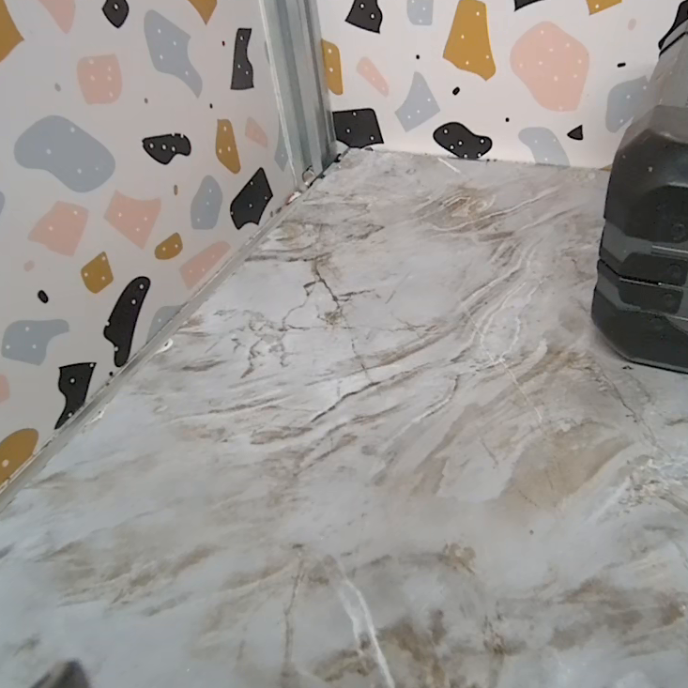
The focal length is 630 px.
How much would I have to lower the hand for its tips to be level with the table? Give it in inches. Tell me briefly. The tool tip's height over the table is 4.1 inches.
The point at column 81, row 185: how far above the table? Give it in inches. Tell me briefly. The point at column 81, row 185 is 2.3 inches above the table.
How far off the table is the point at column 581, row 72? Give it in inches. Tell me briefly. Relative to the table, the height of the point at column 581, row 72 is 1.9 inches.
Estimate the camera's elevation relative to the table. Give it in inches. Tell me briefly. The lens's height over the table is 8.0 inches.
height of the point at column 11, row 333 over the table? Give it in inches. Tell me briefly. Measured up from the table, the point at column 11, row 333 is at 0.6 inches.
